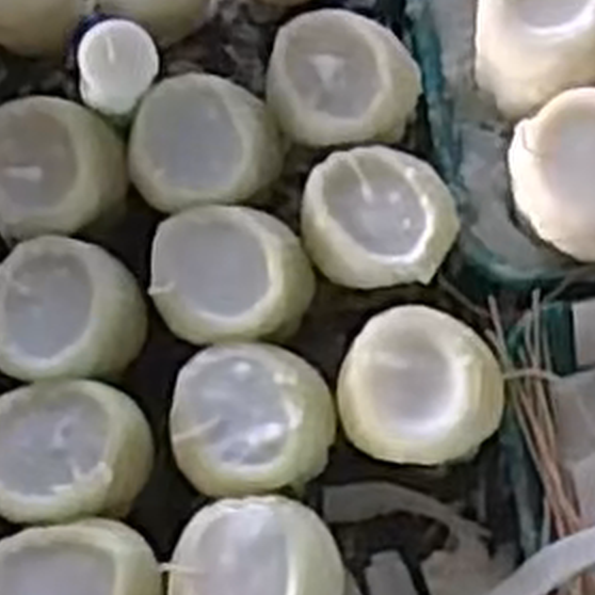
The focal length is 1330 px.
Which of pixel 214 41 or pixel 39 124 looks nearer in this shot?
pixel 39 124

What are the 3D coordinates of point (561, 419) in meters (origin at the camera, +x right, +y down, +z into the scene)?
(0.130, 0.060, 0.649)

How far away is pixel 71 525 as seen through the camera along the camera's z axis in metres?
0.61

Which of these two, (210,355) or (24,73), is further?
(24,73)

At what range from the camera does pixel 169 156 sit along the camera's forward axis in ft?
2.19

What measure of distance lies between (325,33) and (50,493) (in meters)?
0.27

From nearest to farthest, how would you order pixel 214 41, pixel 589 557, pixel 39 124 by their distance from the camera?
pixel 589 557, pixel 39 124, pixel 214 41

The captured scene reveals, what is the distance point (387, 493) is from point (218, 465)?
3.65 inches

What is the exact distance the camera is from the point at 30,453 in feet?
2.08

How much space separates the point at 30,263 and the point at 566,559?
0.29 meters

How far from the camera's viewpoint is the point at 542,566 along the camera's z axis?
24.38 inches

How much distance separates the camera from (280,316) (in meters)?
0.65

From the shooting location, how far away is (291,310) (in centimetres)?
65.3

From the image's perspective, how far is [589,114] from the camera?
1.977ft

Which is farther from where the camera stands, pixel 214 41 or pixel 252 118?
pixel 214 41

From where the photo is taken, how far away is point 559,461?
0.64m

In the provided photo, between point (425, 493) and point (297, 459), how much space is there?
0.251 feet

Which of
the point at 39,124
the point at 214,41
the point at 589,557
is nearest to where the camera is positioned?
the point at 589,557

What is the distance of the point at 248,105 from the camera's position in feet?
2.21

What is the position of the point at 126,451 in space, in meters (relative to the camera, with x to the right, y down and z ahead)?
(-0.079, 0.071, 0.628)

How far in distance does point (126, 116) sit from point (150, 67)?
1.25 inches

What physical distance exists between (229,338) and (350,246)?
7.3 cm

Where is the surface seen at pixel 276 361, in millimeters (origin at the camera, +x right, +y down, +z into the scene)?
(-10, 30, 633)
